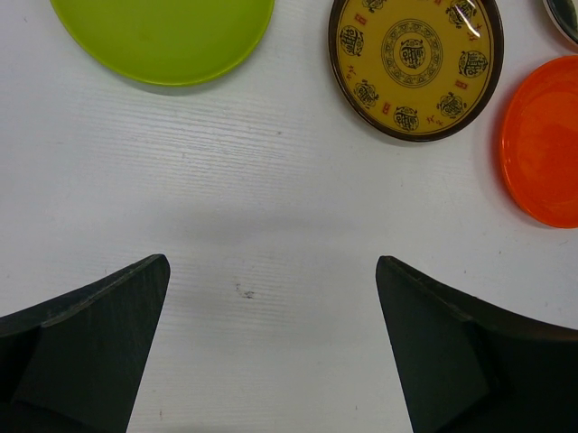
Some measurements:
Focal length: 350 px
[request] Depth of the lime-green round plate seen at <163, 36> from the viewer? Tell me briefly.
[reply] Measured from the camera, the lime-green round plate seen at <163, 36> is 25.0 cm away.
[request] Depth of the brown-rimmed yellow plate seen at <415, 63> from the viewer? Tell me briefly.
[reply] Measured from the camera, the brown-rimmed yellow plate seen at <415, 63> is 28.8 cm away.
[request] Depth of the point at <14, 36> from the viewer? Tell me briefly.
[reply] Measured from the camera, the point at <14, 36> is 23.7 cm away.
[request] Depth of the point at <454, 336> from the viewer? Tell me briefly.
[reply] Measured from the camera, the point at <454, 336> is 8.1 cm away.
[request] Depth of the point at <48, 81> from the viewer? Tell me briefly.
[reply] Measured from the camera, the point at <48, 81> is 24.3 cm away.
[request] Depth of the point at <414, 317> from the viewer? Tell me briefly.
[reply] Measured from the camera, the point at <414, 317> is 10.6 cm away.
